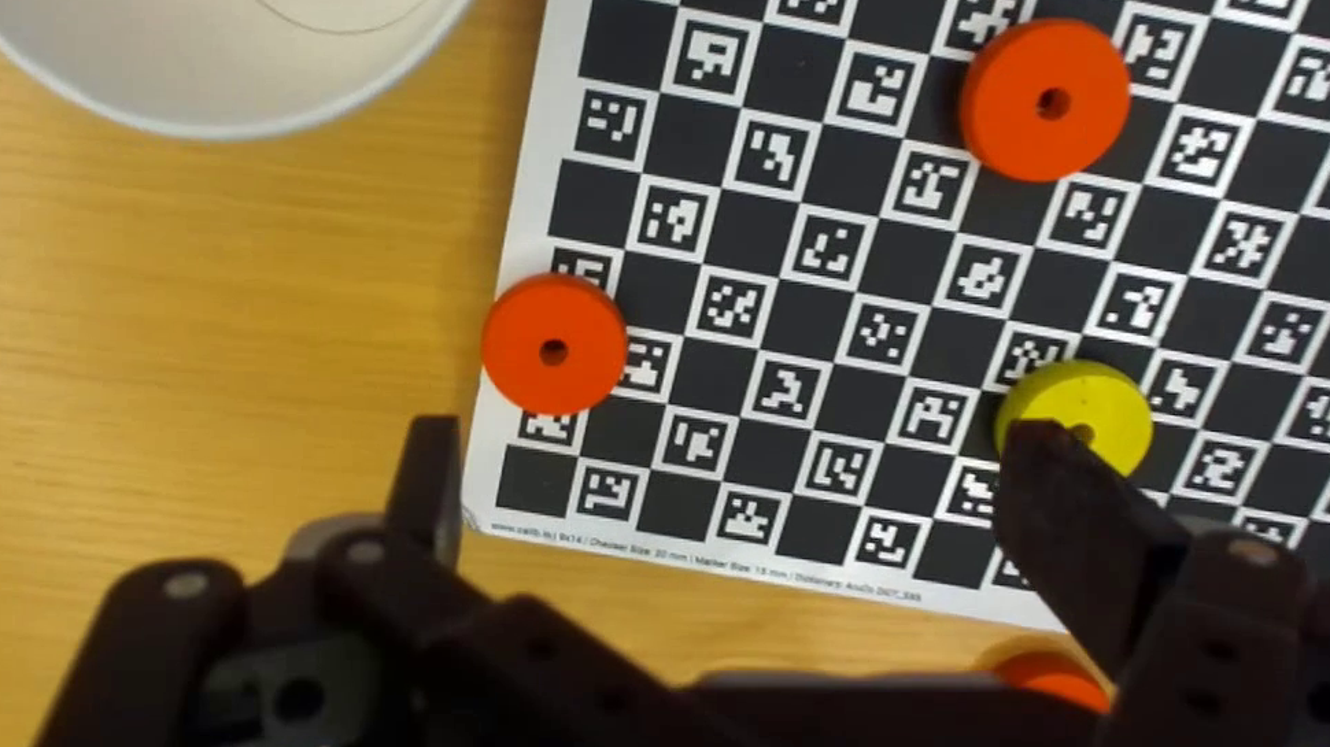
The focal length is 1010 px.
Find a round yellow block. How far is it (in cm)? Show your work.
Location: (1071, 392)
Edges: (1005, 399), (1152, 426)
Size in the image = sqrt((1152 - 1005)^2 + (426 - 399)^2) = 149 px
Real size ≈ 3.6 cm
Distance = focal length * real size / size in the image = 1010 * 3.6 / 149 = 24.4 cm
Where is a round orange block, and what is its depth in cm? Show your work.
Location: (1048, 80)
Edges: (961, 100), (1129, 100)
Size in the image = 1129 - 961 = 168 px
Real size ≈ 3.7 cm
Distance = focal length * real size / size in the image = 1010 * 3.7 / 168 = 22.2 cm
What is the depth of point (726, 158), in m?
0.245
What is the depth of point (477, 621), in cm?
9.5
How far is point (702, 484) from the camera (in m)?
0.277
